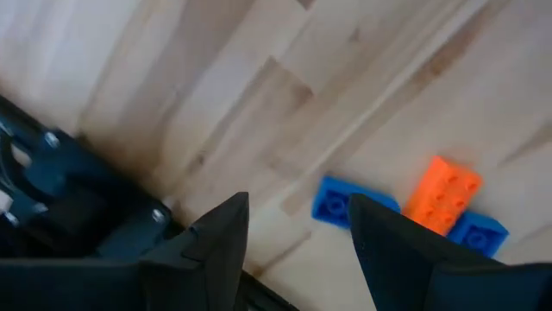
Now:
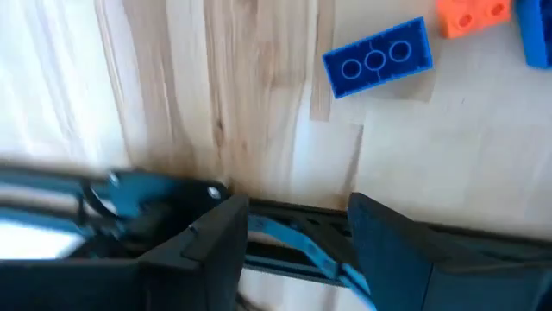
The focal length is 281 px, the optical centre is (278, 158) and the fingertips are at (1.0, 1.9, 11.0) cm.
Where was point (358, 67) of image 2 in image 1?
[341, 207]
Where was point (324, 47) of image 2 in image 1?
[328, 169]
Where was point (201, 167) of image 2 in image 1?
[155, 177]
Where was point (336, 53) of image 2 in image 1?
[336, 189]
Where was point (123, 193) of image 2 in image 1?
[53, 159]
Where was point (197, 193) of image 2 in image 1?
[137, 201]
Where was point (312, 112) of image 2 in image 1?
[284, 203]
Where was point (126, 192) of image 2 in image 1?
[58, 159]
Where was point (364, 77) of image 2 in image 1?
[340, 216]
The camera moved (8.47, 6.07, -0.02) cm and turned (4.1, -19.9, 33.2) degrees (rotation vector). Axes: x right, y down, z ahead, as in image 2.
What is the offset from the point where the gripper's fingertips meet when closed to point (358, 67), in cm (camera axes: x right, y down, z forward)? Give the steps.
In image 1: (341, 207)
Lens distortion: small
Without the rotation = (341, 207) rotated by (-4.1, 19.9, -33.2) degrees = (480, 155)
Disparity in x = 480 - 358 = 122 px
Pixels from centre = 480 - 278 = 202 px
Depth = (focal length * move right - pixels from centre * move ahead) / disparity = (281 * 8.47 - 202 * (-0.02)) / 122 = (2380.07 - (-4.04)) / 122 = 2384.11 / 122 = 19.5 cm
Right of the camera = (x - centre x) * depth / focal length = (358 - 278) * 19.5 / 281 = 5.6 cm
Down from the camera = (y - centre y) * depth / focal length = (67 - 158) * 19.5 / 281 = -6.3 cm
Offset = (right, down, depth) - fingertips = (5.6, -6.3, 19.5) - (1.0, 1.9, 11.0) = (4.6, -8.2, 8.5) cm
Between the fingers? no
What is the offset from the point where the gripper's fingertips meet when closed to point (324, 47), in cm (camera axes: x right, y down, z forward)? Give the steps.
In image 1: (328, 169)
Lens distortion: small
Without the rotation = (328, 169) rotated by (-4.1, 19.9, -33.2) degrees = (438, 128)
Disparity in x = 438 - 324 = 114 px
Pixels from centre = 438 - 278 = 160 px
Depth = (focal length * move right - pixels from centre * move ahead) / disparity = (281 * 8.47 - 160 * (-0.02)) / 114 = (2380.07 - (-3.2)) / 114 = 2383.27 / 114 = 20.9 cm
Right of the camera = (x - centre x) * depth / focal length = (324 - 278) * 20.9 / 281 = 3.4 cm
Down from the camera = (y - centre y) * depth / focal length = (47 - 158) * 20.9 / 281 = -8.3 cm
Offset = (right, down, depth) - fingertips = (3.4, -8.3, 20.9) - (1.0, 1.9, 11.0) = (2.4, -10.2, 9.9) cm
Between the fingers? no
